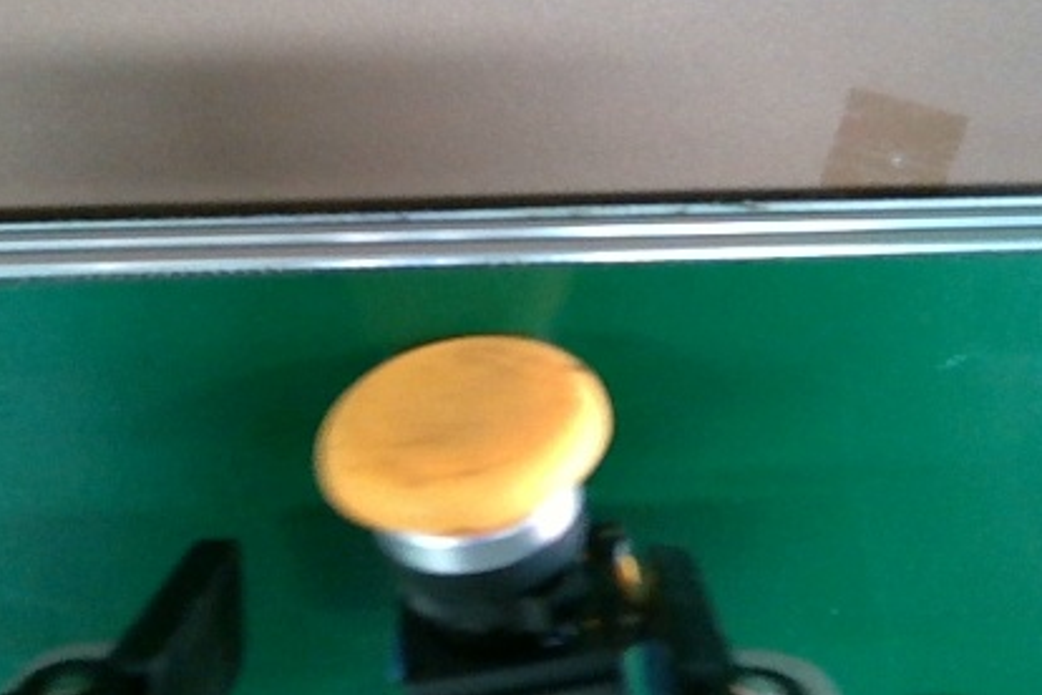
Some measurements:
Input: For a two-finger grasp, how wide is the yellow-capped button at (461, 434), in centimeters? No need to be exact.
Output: 4 centimeters.
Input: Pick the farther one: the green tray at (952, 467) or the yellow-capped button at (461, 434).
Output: The green tray.
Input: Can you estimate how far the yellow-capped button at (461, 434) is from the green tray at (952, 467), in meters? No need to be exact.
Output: 0.09 meters.
